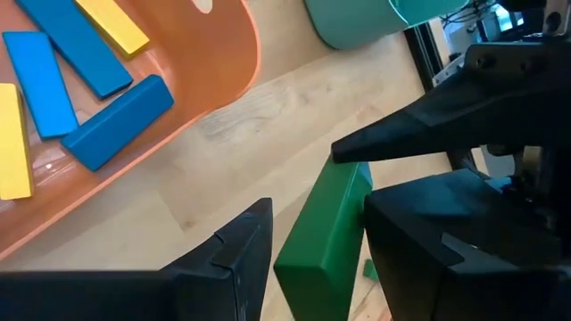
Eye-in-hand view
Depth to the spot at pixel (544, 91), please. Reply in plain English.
The z-distance from the camera to the spot at pixel (544, 91) is 86 mm.

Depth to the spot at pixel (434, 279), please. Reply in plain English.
The z-distance from the camera to the spot at pixel (434, 279) is 63 mm.

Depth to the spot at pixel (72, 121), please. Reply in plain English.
The z-distance from the camera to the spot at pixel (72, 121) is 212 mm.

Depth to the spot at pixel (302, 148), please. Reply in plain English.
The z-distance from the camera to the spot at pixel (302, 148) is 371 mm.

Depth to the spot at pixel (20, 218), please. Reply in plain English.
The z-distance from the camera to the spot at pixel (20, 218) is 201 mm.

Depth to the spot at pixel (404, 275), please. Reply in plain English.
The z-distance from the camera to the spot at pixel (404, 275) is 75 mm.

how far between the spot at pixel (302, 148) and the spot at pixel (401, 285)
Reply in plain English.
The Euclidean distance from the spot at pixel (302, 148) to the spot at pixel (401, 285) measures 299 mm.

